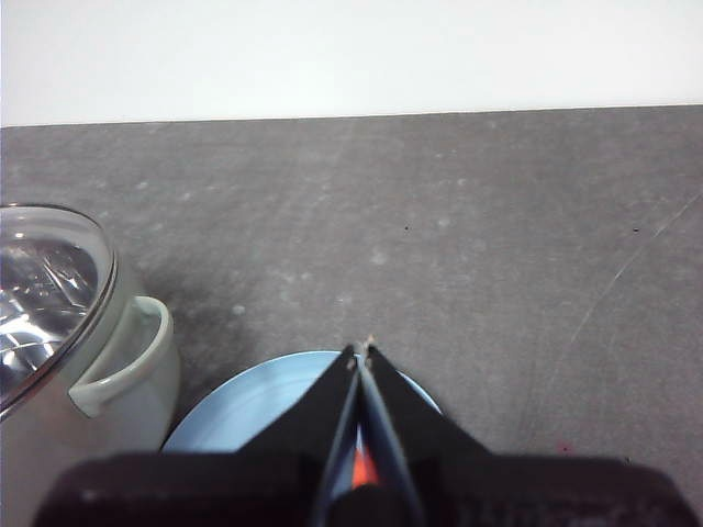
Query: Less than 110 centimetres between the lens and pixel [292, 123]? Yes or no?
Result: yes
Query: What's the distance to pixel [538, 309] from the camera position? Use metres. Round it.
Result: 0.42 metres
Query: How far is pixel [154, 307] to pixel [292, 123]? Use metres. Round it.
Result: 0.53 metres
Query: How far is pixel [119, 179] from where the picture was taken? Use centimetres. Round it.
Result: 69 centimetres
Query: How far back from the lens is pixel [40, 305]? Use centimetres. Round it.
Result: 40 centimetres
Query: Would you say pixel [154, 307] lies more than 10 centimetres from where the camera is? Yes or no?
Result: yes
